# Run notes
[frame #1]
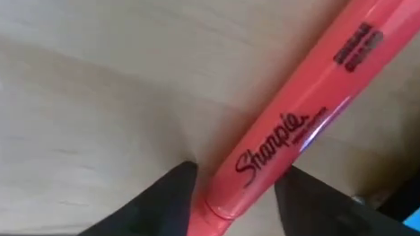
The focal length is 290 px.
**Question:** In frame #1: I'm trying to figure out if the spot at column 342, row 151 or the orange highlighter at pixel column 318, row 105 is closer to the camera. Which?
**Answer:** The orange highlighter at pixel column 318, row 105

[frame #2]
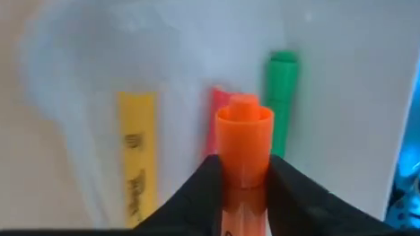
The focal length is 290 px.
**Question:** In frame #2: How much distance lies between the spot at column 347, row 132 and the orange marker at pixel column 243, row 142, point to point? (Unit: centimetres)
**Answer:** ~8.9 centimeters

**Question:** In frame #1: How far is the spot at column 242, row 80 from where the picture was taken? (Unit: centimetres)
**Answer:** ~7.6 centimeters

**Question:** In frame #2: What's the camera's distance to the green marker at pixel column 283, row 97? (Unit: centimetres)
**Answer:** ~16.9 centimeters

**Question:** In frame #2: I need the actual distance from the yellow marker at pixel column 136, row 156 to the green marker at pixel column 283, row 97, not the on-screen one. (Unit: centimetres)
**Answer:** ~8.9 centimeters

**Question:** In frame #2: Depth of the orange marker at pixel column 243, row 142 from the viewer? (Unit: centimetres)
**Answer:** ~9.0 centimeters

